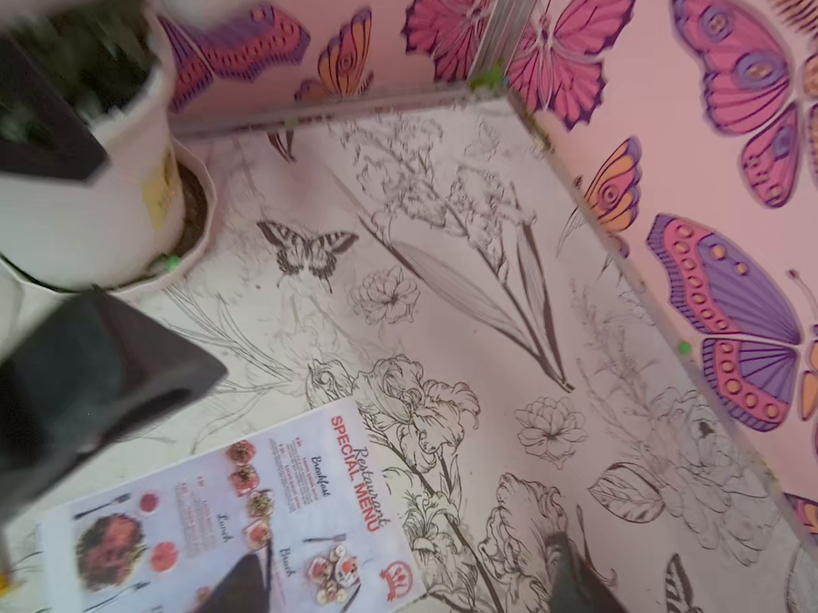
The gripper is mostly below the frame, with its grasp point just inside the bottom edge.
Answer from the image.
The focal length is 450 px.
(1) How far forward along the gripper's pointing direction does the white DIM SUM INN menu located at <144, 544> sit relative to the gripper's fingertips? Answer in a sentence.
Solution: The remaining forward travel before the fingers are even with the white DIM SUM INN menu located at <144, 544> is 13.3 cm.
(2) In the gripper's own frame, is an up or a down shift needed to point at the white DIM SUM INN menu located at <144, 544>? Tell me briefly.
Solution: Move the gripper down.
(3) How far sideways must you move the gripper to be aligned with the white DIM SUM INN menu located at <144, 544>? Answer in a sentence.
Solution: Laterally, the white DIM SUM INN menu located at <144, 544> lies away from the gripper tips by 16.8 cm left.
